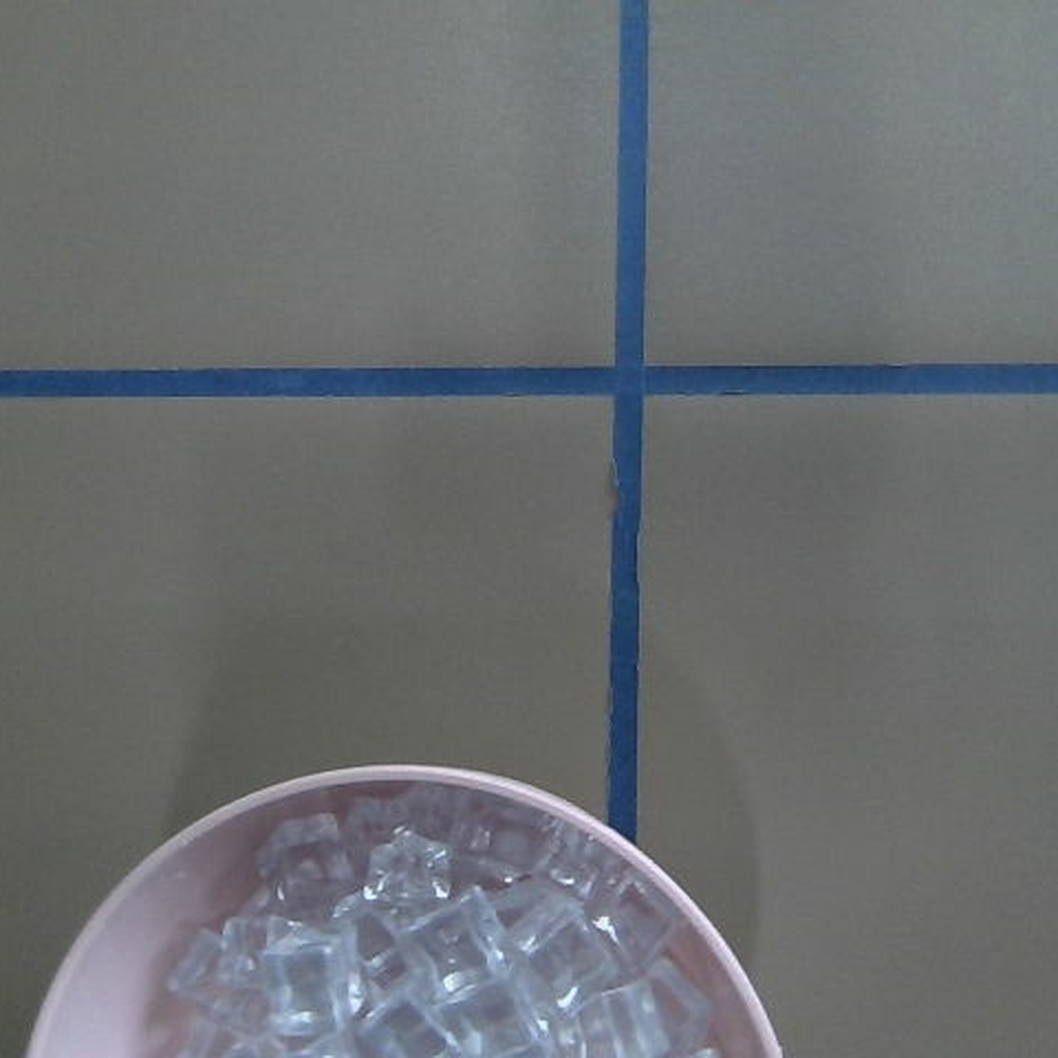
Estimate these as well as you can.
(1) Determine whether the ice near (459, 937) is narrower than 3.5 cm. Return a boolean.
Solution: True
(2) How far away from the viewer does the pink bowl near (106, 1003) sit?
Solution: 28.8 cm.
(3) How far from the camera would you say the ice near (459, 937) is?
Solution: 29.1 cm.
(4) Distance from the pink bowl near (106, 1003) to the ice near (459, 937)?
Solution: 10.1 cm.
